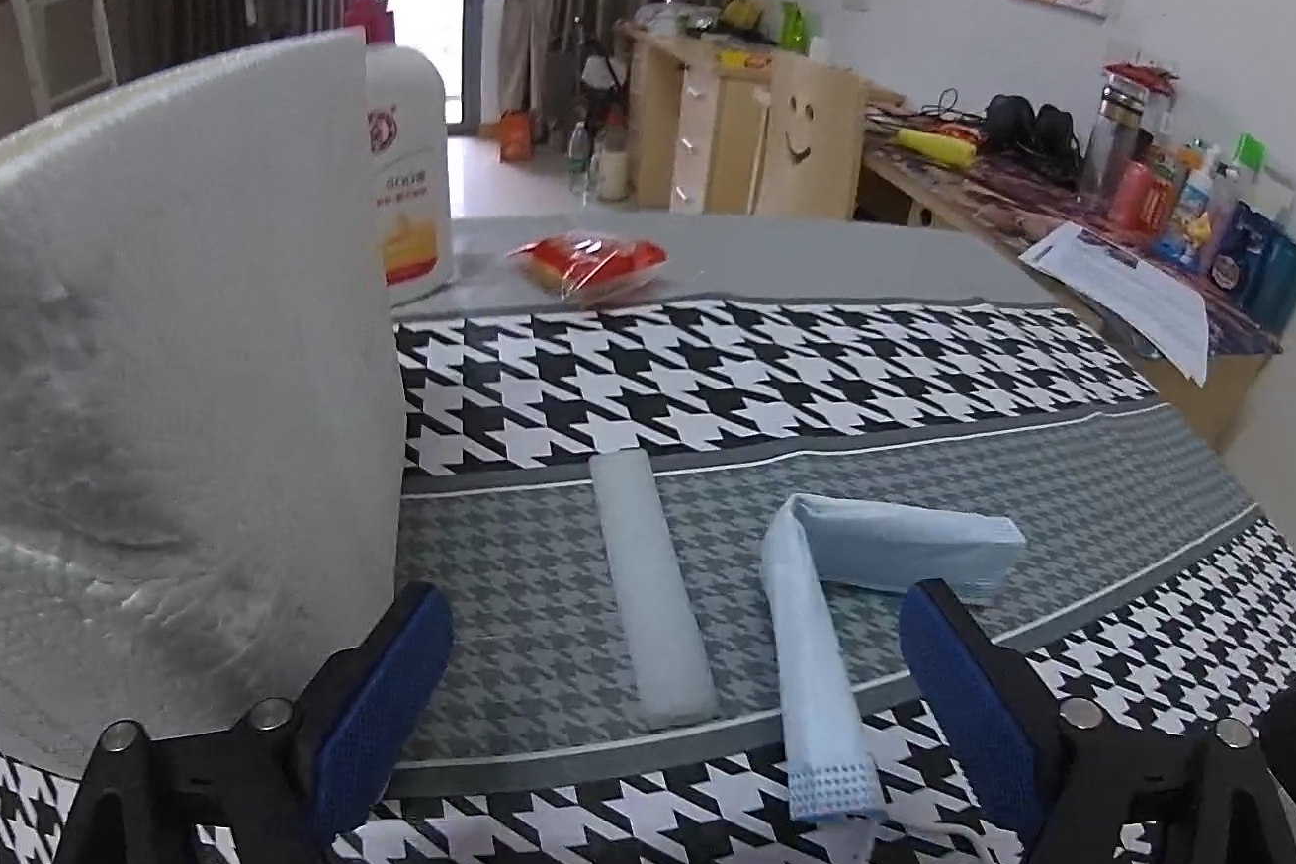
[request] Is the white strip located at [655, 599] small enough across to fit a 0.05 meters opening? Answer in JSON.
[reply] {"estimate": true}
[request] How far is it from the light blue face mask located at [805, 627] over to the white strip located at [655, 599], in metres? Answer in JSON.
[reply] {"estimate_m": 0.055}
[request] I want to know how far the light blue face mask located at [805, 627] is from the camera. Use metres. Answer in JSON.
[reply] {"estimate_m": 0.142}
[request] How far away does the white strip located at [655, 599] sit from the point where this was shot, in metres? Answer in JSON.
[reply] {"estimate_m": 0.182}
